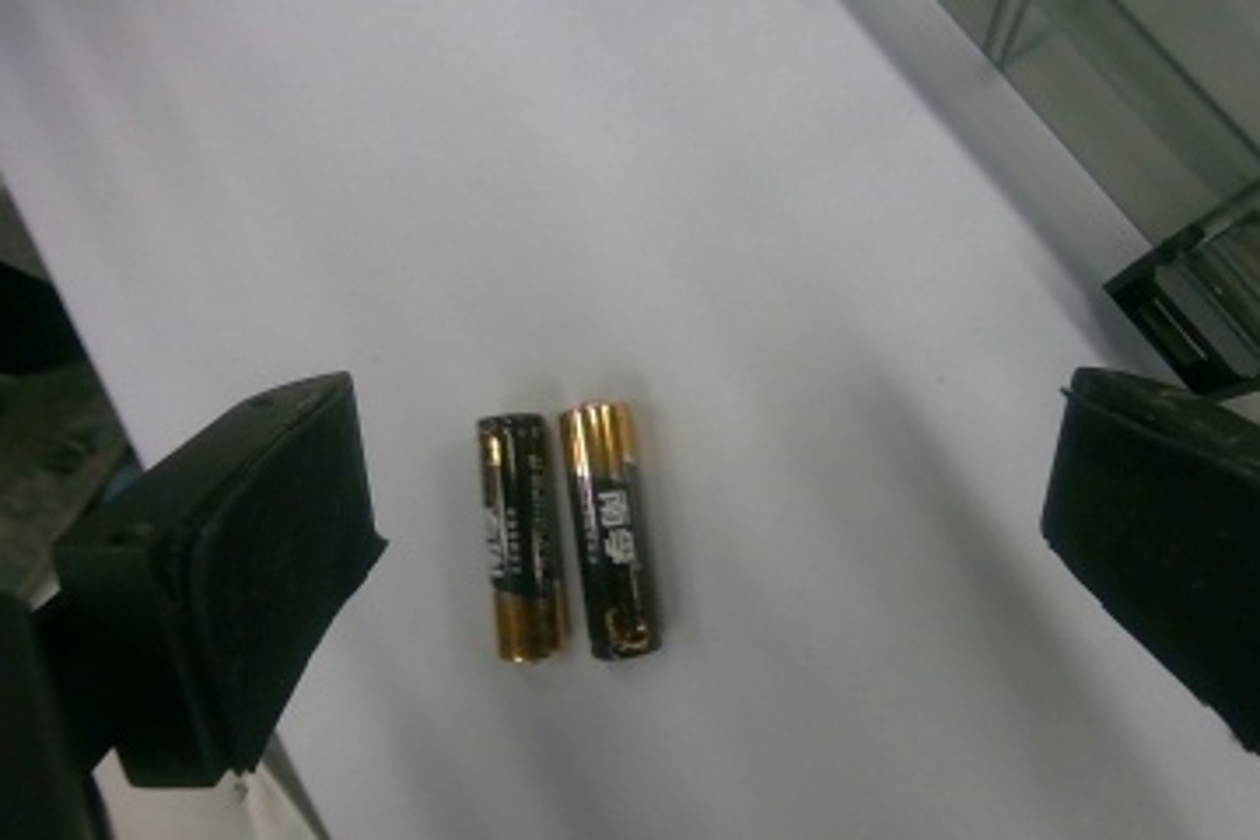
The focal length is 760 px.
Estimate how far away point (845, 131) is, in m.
0.149
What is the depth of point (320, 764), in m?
0.173
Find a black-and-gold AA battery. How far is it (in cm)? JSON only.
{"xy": [596, 428], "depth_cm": 14.9}
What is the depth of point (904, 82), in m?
0.147
